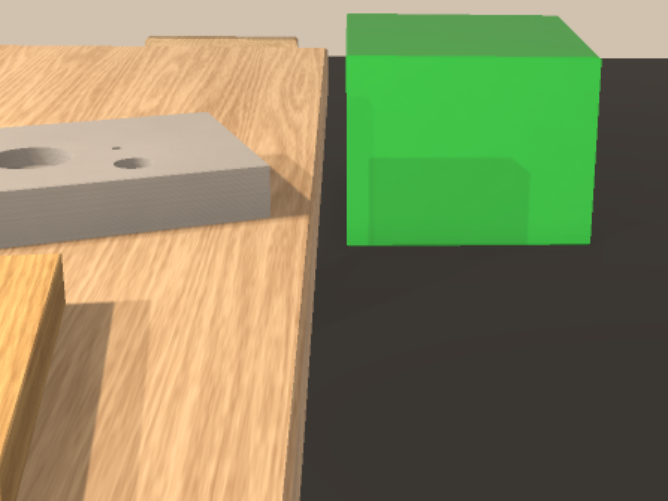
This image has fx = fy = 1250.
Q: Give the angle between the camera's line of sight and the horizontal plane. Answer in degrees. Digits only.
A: 20
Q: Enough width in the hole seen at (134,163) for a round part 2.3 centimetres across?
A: No
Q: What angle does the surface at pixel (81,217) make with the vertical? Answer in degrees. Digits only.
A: 0
